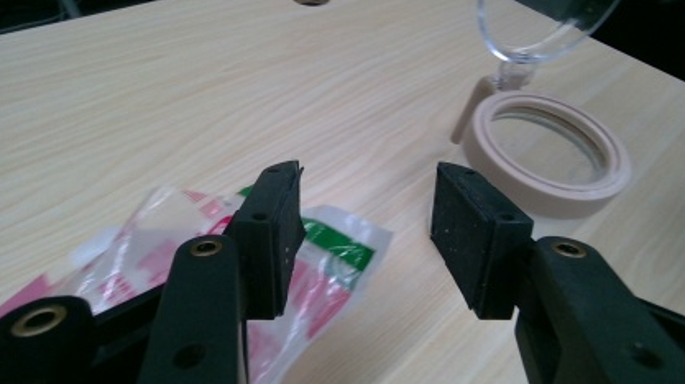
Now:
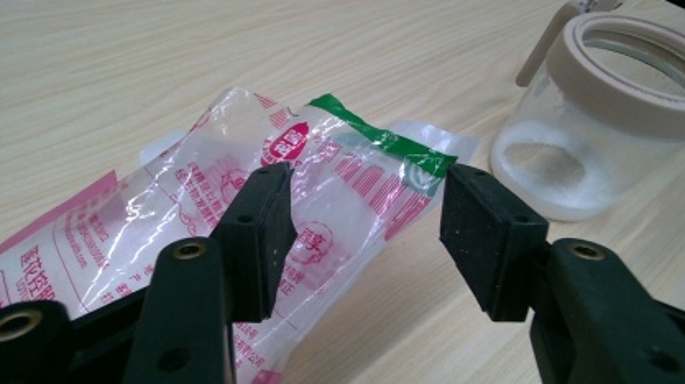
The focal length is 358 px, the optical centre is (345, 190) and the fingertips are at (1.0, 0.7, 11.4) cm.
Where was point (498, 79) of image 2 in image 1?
[438, 132]
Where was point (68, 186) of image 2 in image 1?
[13, 276]
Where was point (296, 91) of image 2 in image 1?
[241, 158]
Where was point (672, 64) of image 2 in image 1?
[576, 135]
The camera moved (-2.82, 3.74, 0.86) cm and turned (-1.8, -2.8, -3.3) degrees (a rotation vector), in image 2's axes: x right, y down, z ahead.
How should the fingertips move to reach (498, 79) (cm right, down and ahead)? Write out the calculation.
In image 1: (438, 132)
Lens distortion: small
Without the rotation = (438, 132) rotated by (1.8, 2.8, 3.3) degrees = (461, 126)
Shift in y = 126 - 79 = 47 px
Pixels from centre = 126 - 190 = -64 px
Depth = (focal length * move down - pixels from centre * move ahead) / shift = (358 * 3.74 - (-64) * 0.86) / 47 = (1338.92 - (-55.04)) / 47 = 1393.96 / 47 = 29.7 cm
Right of the camera ≈ 12.9 cm
Down from the camera ≈ -9.3 cm
Offset = (right, down, depth) - fingertips = (12.9, -9.3, 29.7) - (1.0, 0.7, 11.4) = (11.9, -10.0, 18.3) cm
Would closing now pinch that exact spot? no
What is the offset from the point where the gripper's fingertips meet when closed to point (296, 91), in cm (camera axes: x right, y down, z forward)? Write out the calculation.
In image 1: (241, 158)
Lens distortion: small
Without the rotation = (241, 158) rotated by (1.8, 2.8, 3.3) degrees = (262, 142)
Shift in y = 142 - 91 = 51 px
Pixels from centre = 142 - 190 = -48 px
Depth = (focal length * move down - pixels from centre * move ahead) / shift = (358 * 3.74 - (-48) * 0.86) / 51 = (1338.92 - (-41.28)) / 51 = 1380.2 / 51 = 27.1 cm
Right of the camera = (x - centre x) * depth / focal length = (296 - 345) * 27.1 / 358 = -3.7 cm
Down from the camera = (y - centre y) * depth / focal length = (91 - 190) * 27.1 / 358 = -7.5 cm
Offset = (right, down, depth) - fingertips = (-3.7, -7.5, 27.1) - (1.0, 0.7, 11.4) = (-4.7, -8.2, 15.7) cm
Would closing now pinch that exact spot? no
